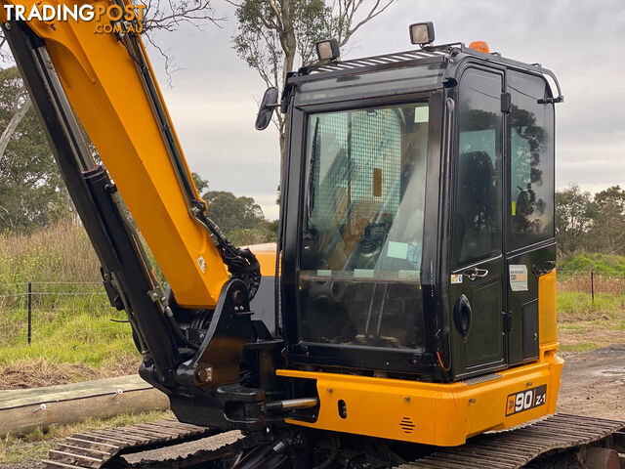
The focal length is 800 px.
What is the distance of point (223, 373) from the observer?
4387mm

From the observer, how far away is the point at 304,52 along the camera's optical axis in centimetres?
2066

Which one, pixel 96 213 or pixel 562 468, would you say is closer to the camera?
pixel 96 213

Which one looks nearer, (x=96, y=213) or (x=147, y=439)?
(x=96, y=213)

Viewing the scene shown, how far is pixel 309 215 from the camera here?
15.5ft

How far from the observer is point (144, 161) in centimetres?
404

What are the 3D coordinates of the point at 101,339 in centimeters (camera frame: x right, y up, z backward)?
(-297, -148, -1127)

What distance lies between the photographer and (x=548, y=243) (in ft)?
17.1

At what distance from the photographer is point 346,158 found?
4.64 meters

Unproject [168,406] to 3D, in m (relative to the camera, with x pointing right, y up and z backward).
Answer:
(-1.49, -1.79, -8.30)

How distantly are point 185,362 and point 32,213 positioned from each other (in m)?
25.5

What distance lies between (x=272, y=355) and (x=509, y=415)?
1440mm

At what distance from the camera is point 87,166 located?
158 inches

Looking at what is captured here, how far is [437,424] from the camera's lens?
4.20 meters

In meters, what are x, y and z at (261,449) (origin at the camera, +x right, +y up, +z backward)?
(-0.31, -1.31, -4.88)

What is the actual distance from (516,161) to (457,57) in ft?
2.87

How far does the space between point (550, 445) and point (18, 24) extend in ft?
12.6

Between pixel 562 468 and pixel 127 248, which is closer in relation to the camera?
pixel 127 248

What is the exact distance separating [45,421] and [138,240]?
149 inches

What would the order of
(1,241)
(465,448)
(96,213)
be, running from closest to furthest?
(96,213) < (465,448) < (1,241)

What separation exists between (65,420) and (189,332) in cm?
347

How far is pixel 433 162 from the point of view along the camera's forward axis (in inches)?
171

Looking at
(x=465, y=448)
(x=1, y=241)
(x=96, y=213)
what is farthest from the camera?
(x=1, y=241)
